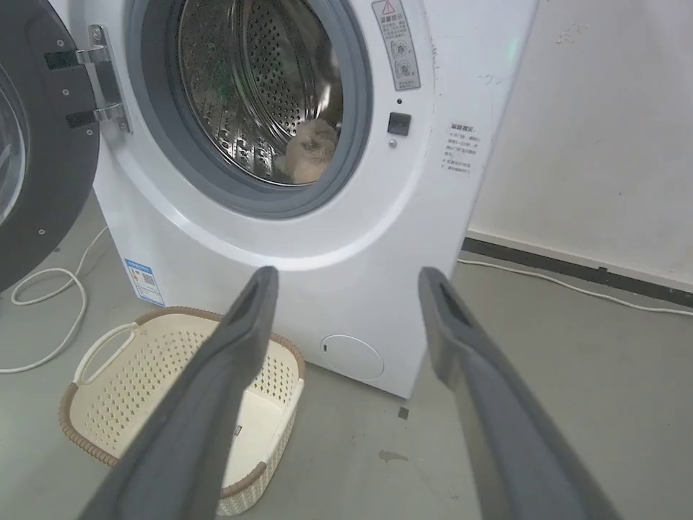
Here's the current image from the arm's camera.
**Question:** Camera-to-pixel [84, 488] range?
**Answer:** It's roughly 0.494m from the lens.

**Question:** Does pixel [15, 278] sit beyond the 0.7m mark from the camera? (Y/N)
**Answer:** N

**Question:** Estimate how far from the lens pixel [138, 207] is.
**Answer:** Estimated at 0.576m.

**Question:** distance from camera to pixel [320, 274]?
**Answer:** Its depth is about 0.513m.

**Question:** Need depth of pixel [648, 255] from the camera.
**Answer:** 0.848m or so.

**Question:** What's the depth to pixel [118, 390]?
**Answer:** 0.529m, roughly.

